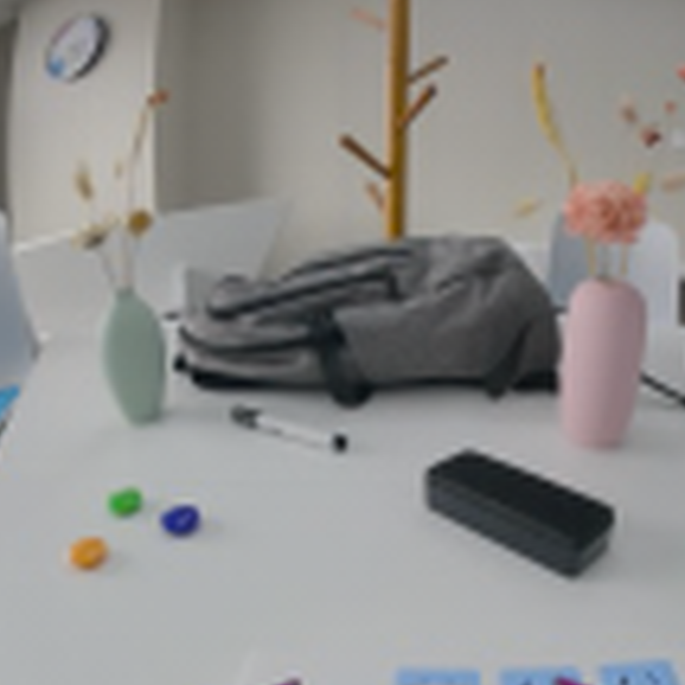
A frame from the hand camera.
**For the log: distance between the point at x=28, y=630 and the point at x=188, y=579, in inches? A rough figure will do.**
5 in.

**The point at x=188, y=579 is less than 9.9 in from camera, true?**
No.

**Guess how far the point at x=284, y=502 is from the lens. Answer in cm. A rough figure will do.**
42 cm.

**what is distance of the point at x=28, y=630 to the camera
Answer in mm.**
277 mm.

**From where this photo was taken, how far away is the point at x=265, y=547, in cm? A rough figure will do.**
36 cm.

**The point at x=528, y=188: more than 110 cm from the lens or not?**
Yes.

